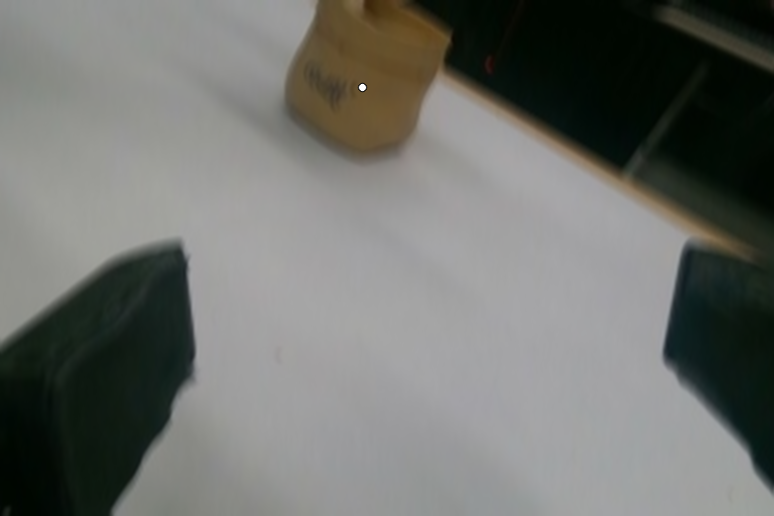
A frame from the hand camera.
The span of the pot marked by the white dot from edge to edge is 75mm.
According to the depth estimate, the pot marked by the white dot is 293mm from the camera.
